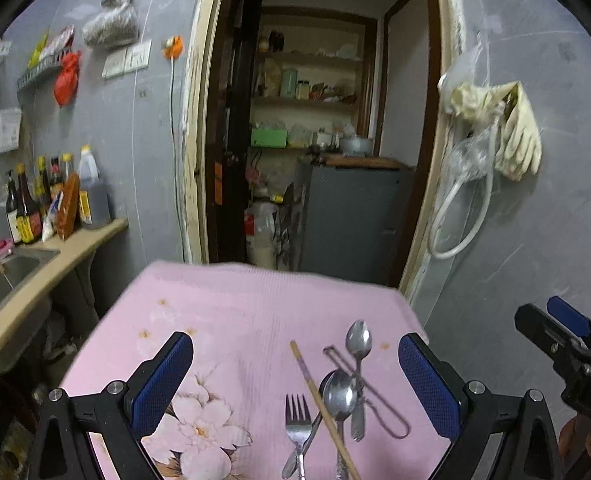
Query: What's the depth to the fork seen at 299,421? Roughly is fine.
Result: Around 20 cm.
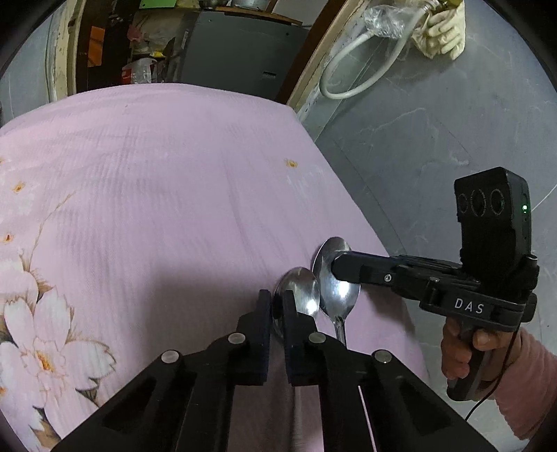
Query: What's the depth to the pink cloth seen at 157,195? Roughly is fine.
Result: Around 13 cm.
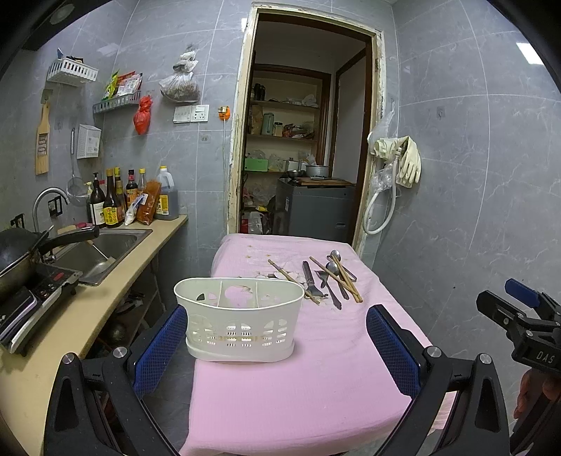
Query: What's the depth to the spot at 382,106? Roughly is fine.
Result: Around 88 cm.
